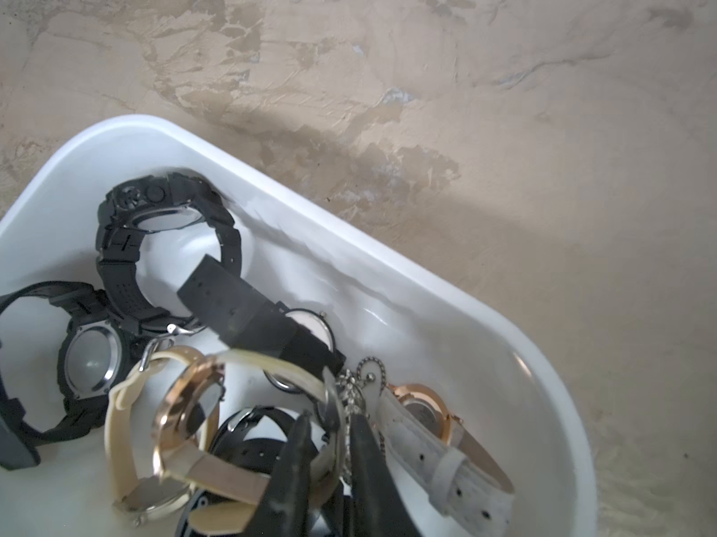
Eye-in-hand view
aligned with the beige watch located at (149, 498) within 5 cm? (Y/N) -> N
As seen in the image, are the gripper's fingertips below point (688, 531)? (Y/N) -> N
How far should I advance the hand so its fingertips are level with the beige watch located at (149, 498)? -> 1.9 cm
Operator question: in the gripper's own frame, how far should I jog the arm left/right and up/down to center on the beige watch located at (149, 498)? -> left by 8.8 cm / down by 6.9 cm
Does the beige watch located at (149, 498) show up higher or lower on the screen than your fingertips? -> lower
